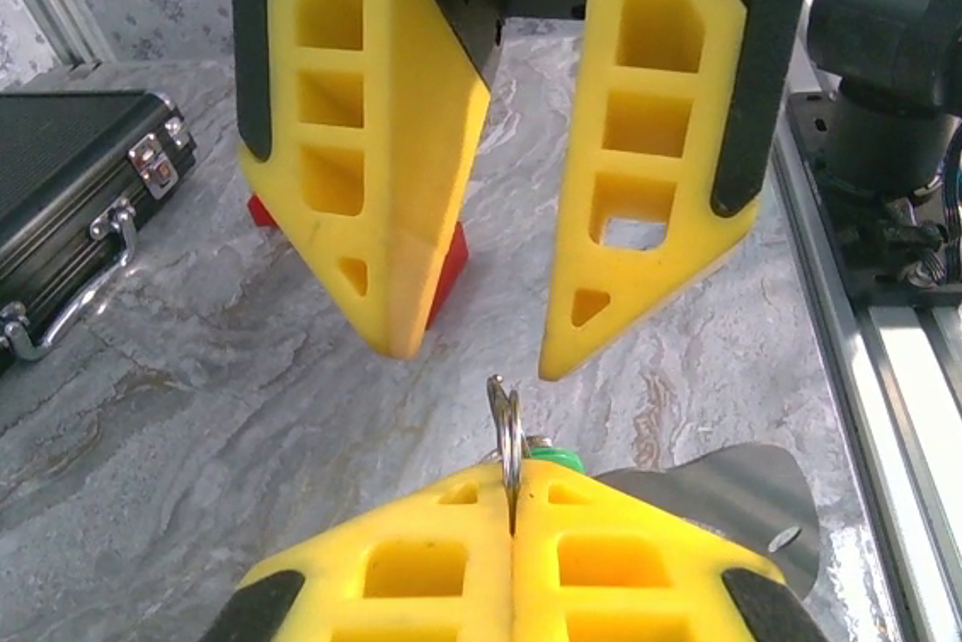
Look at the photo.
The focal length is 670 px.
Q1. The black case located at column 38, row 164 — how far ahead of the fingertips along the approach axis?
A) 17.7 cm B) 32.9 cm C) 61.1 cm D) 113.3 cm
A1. B

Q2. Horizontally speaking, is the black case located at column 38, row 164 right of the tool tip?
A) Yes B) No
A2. B

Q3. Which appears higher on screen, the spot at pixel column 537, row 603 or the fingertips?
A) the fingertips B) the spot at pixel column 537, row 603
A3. A

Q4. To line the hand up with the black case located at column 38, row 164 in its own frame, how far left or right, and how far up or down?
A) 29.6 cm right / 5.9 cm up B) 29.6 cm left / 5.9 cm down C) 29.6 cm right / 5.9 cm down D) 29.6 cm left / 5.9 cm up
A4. B

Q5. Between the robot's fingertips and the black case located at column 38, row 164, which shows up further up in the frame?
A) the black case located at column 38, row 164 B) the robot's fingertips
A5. A

